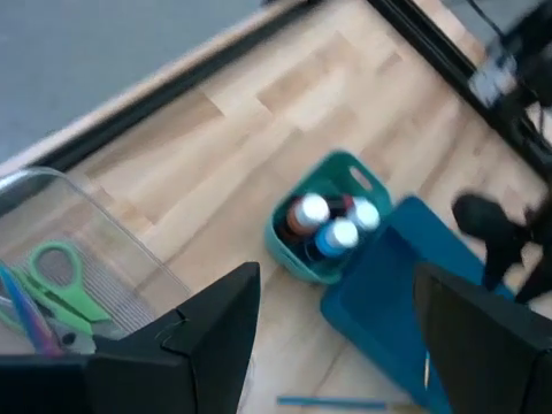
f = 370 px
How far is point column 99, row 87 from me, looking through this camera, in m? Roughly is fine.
1.37 m.
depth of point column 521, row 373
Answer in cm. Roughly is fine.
6 cm.
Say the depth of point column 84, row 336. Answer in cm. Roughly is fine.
34 cm.
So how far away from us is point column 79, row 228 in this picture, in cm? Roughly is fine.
38 cm.
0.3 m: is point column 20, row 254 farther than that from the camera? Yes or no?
Yes.
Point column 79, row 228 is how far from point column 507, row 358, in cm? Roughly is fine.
40 cm.
